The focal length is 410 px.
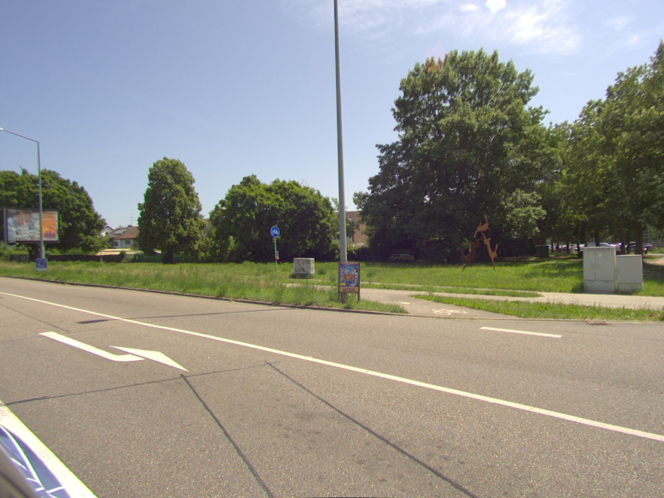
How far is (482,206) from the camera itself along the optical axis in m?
40.3

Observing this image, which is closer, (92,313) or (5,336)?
(5,336)

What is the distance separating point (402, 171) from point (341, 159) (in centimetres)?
3194

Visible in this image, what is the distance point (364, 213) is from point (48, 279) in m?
27.7

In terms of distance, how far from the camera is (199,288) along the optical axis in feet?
54.2

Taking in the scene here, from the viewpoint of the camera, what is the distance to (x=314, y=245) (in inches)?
1905

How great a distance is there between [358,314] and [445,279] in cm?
1143

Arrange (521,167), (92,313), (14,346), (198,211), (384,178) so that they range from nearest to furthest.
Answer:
(14,346) < (92,313) < (521,167) < (384,178) < (198,211)

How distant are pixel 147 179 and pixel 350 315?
5696 cm

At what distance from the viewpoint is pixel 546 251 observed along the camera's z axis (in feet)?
166

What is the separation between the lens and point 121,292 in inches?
721

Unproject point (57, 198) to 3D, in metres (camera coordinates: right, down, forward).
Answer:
(-42.74, -7.59, 66.49)

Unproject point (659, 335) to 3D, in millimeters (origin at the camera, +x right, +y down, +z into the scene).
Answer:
(5816, 1482, 7103)

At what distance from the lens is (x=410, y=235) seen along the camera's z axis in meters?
44.9

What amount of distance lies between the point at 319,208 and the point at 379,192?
733 cm

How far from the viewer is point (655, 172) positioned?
1729cm

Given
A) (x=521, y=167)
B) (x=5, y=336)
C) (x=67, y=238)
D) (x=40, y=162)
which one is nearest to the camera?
(x=5, y=336)

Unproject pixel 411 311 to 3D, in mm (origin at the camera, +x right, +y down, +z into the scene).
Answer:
(2050, 1551, 10501)

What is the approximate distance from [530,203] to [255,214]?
2785 centimetres

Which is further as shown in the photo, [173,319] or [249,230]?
[249,230]

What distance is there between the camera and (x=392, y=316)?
10042 mm

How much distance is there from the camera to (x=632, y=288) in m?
14.3

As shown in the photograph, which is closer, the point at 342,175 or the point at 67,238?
the point at 342,175
